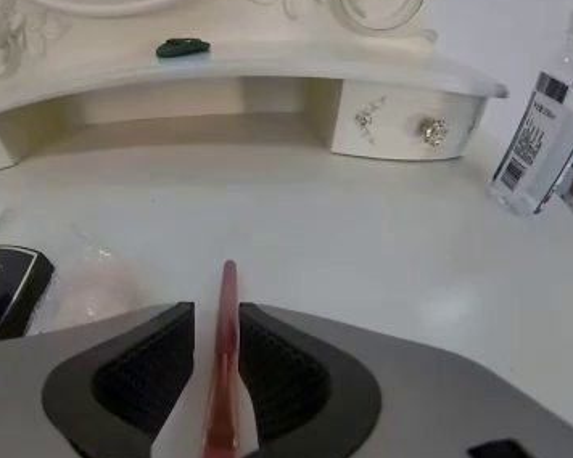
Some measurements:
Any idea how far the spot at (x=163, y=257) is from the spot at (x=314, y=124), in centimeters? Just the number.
21.8
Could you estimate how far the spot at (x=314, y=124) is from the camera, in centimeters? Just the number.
26.7
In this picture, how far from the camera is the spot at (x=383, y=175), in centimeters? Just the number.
21.9
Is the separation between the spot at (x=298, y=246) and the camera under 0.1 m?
No
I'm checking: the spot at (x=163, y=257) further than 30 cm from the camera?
No
